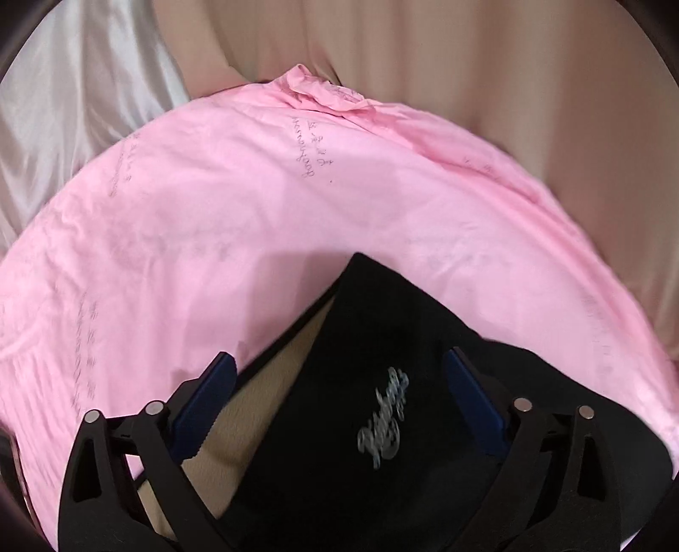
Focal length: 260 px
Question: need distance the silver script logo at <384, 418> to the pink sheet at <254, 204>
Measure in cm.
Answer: The distance is about 15.1 cm.

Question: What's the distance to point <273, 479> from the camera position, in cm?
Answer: That's 8.9 cm.

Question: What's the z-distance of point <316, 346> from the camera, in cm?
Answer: That's 12.3 cm.

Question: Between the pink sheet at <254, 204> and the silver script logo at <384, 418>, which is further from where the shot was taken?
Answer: The pink sheet is further.

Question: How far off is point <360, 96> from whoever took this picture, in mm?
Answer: Looks like 218 mm.

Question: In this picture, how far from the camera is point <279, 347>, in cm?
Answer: Roughly 12.4 cm from the viewpoint.

